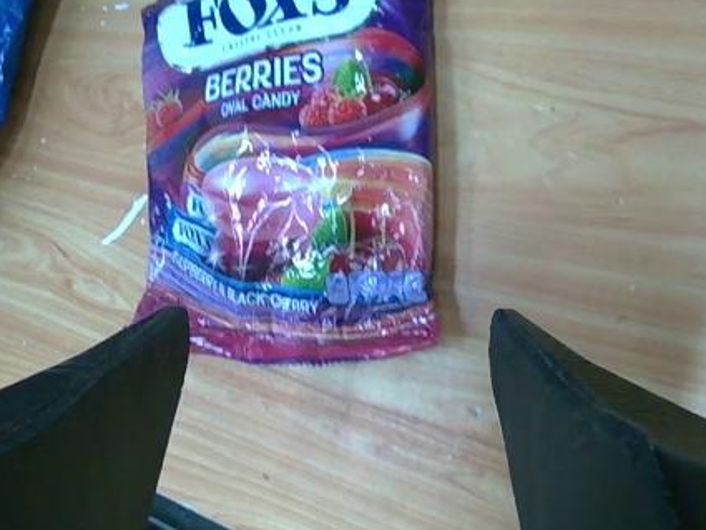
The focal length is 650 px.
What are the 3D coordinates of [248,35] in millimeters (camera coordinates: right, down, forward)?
(-40, -88, 245)

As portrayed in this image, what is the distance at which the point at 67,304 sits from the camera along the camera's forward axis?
12.39 inches

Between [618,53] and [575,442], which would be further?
[618,53]

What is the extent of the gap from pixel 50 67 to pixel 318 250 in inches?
7.74

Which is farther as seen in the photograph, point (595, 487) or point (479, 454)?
point (479, 454)

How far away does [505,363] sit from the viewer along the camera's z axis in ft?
0.446

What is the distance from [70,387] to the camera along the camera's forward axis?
9.6cm

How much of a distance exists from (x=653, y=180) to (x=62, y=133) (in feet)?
0.897

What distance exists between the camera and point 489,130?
0.756 feet

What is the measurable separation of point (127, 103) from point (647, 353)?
0.249 m

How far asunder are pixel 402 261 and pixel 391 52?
2.90 inches

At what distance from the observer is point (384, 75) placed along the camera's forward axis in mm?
225

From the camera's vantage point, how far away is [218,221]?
0.826ft

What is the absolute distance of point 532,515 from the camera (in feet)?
0.381

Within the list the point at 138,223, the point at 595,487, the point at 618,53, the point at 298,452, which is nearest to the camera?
the point at 595,487

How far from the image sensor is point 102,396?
0.336 feet

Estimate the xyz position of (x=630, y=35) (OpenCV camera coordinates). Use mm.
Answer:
(93, -77, 211)

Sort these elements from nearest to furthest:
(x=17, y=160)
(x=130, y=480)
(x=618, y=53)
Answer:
(x=130, y=480) < (x=618, y=53) < (x=17, y=160)

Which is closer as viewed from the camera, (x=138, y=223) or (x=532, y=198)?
(x=532, y=198)

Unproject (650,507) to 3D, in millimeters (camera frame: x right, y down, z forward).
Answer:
(32, 26, 69)

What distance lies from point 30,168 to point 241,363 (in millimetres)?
163

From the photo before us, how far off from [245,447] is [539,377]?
0.597ft

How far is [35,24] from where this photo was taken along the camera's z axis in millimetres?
338
